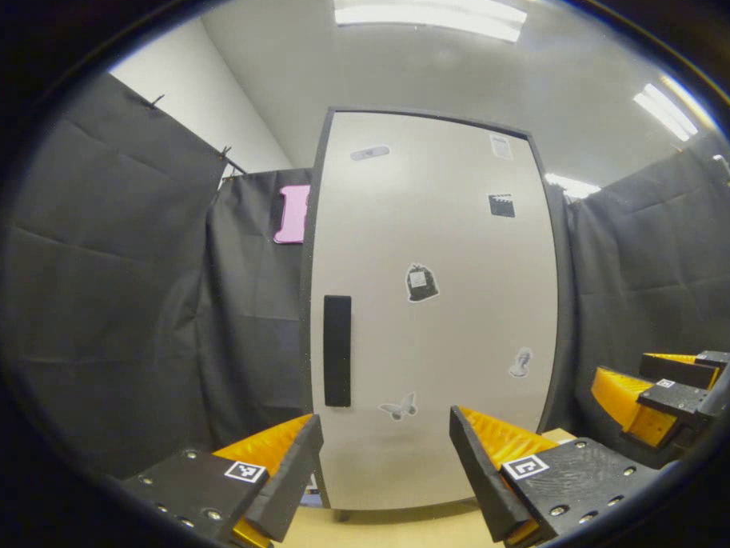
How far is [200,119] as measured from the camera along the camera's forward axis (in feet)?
3.701

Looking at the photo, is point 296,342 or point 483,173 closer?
point 483,173

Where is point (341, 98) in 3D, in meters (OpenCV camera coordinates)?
(-0.226, -1.718, 1.714)

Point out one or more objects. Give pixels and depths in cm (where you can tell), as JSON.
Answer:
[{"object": "dark bar handle", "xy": [336, 351]}, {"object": "butterfly", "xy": [398, 410]}, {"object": "cabinet door", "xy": [436, 309], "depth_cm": 30.1}]

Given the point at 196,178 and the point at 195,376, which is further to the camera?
the point at 196,178

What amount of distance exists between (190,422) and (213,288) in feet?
2.197

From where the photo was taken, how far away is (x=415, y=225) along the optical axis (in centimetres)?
32.1

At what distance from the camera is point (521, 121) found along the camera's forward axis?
150.0cm

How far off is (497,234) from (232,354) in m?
1.013

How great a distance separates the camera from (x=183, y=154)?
803 mm

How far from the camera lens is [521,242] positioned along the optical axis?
0.322 meters

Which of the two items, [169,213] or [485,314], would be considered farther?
[169,213]

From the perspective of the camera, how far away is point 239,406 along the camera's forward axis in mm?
830

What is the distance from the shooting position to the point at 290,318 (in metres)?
0.958

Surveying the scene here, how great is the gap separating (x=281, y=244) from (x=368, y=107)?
79.7 cm

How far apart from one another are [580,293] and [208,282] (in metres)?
1.668

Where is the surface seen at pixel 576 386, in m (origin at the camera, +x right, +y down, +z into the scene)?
(0.925, 0.560, 0.723)

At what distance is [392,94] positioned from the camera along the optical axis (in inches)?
63.79
